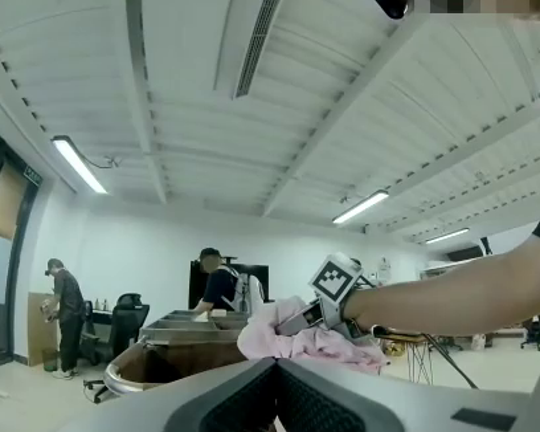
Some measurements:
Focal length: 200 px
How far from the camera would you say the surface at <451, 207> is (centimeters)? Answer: 323.3 centimeters, roughly.
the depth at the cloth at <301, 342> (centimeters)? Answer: I'd estimate 30.1 centimeters.
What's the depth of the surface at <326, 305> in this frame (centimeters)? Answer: 30.2 centimeters.
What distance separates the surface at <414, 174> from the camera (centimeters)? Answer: It's 278.6 centimeters away.
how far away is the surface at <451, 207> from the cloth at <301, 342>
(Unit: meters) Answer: 4.679 meters
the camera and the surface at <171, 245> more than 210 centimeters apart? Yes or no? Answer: yes
